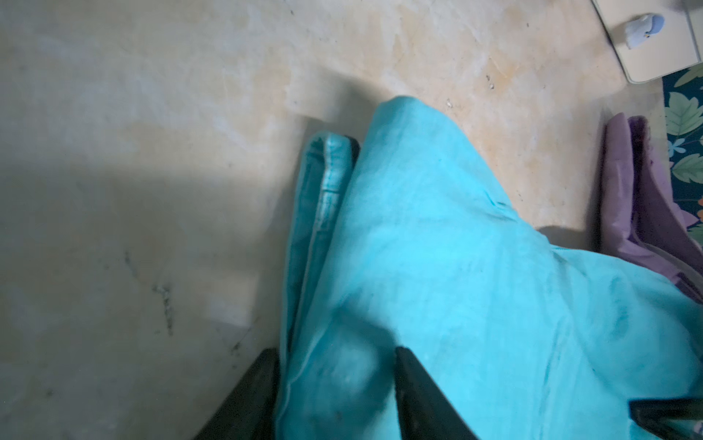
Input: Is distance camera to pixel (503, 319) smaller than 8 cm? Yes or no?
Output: No.
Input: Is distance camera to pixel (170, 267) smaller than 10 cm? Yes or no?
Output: Yes.
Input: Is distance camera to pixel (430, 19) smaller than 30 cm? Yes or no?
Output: Yes.
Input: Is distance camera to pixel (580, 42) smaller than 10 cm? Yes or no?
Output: No.
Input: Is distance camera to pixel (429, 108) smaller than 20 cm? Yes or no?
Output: Yes.
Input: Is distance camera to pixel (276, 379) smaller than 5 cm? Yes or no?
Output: No.
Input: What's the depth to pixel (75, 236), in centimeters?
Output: 7
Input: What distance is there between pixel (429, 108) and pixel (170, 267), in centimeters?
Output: 12
